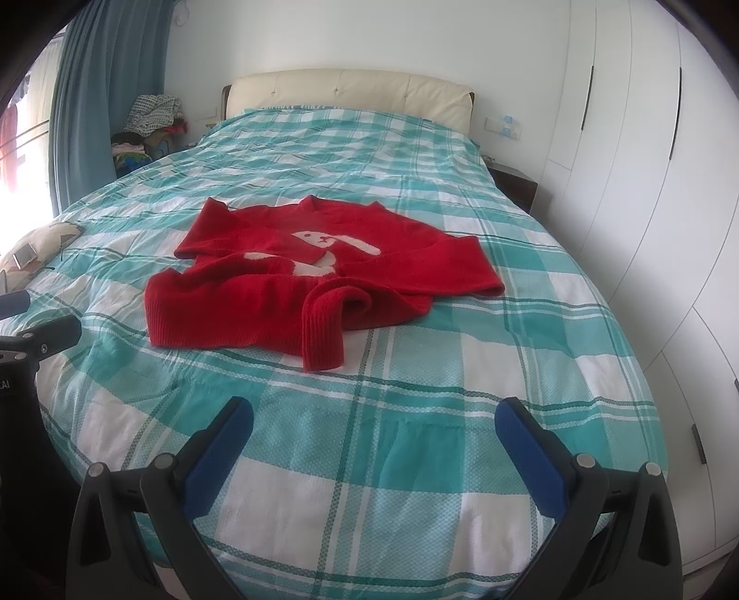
Q1. How far apart are the spot at pixel (186,314) and the cream headboard near (351,95) in real space, point to point?
A: 19 inches B: 124 inches C: 67 inches D: 36 inches
A1. C

Q2. How far does the spot at pixel (370,506) lie from the point of view of this shot?
A: 12 inches B: 21 inches C: 7 inches
A2. C

Q3. Give the range difference of the spot at pixel (169,239) relative to the spot at pixel (444,552).
A: 18 inches B: 11 inches C: 7 inches
A3. B

Q4. From the camera, how far is the sweater near (300,282)?
A: 40 inches B: 22 inches C: 12 inches D: 6 inches
A4. C

Q5. If I'm looking through this camera, how far away is the spot at pixel (186,314)?
A: 16 inches B: 10 inches C: 7 inches D: 4 inches
A5. B

Q6. From the camera's point of view, is the spot at pixel (175,173) or the spot at pixel (361,85) farther away?
A: the spot at pixel (361,85) B: the spot at pixel (175,173)
A6. A

Q7. I want to know how far the cream headboard near (351,95) is from the camera.
A: 52 inches B: 26 inches
A7. A

Q8. what depth is the spot at pixel (536,128) at
A: 55 inches B: 28 inches
A8. A

